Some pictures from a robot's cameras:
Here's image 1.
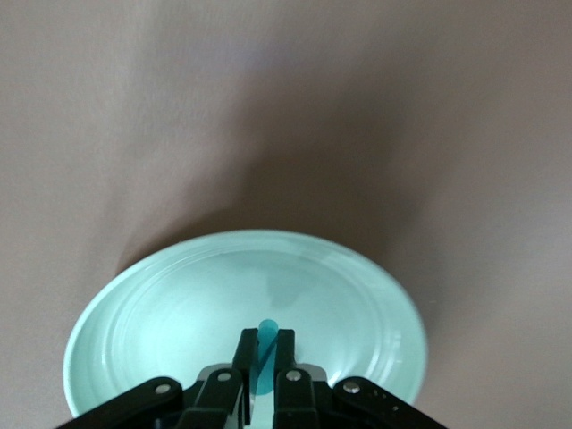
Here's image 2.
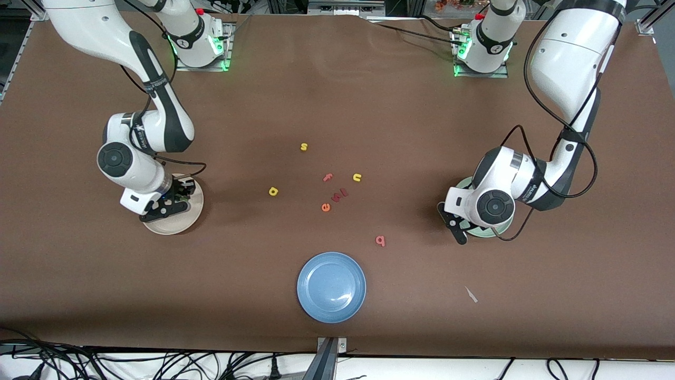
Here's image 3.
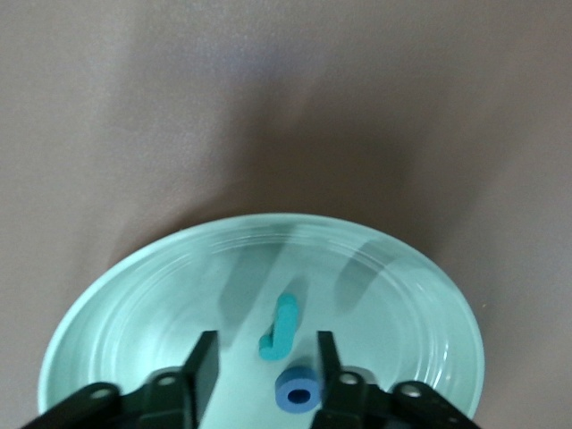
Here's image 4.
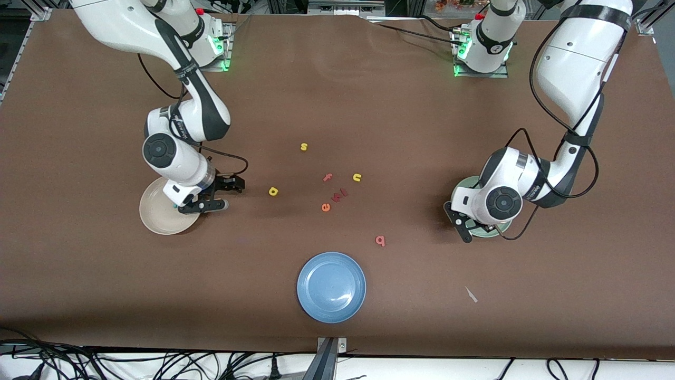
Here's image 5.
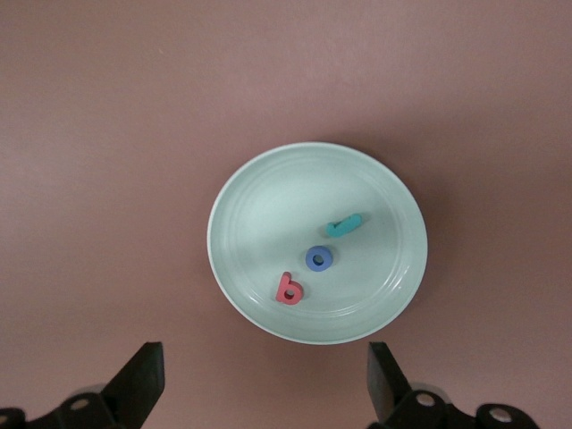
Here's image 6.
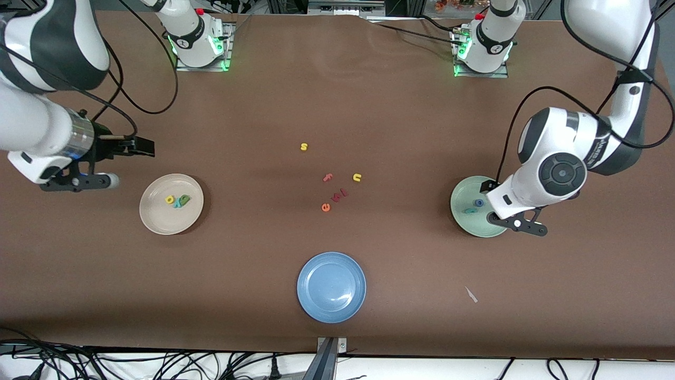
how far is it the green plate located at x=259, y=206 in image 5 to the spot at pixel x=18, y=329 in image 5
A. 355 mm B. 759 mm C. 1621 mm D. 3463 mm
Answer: A
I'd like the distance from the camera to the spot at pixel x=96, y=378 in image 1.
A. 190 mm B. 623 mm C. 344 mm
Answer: A
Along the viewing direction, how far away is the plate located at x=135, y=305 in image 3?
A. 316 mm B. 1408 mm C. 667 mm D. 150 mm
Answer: D
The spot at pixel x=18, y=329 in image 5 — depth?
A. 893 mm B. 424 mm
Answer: B
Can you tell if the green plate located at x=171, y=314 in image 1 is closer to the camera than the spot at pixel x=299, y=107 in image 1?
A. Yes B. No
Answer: B
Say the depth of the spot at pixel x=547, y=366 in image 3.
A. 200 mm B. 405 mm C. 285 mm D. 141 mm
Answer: A
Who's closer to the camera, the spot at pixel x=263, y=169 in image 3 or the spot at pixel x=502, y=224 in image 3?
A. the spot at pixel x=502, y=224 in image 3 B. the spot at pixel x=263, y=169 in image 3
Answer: B
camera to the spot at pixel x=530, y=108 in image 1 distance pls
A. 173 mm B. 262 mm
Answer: A
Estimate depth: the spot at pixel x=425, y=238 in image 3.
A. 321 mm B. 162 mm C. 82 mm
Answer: B
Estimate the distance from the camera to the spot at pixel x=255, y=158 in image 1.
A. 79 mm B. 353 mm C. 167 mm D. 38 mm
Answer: C
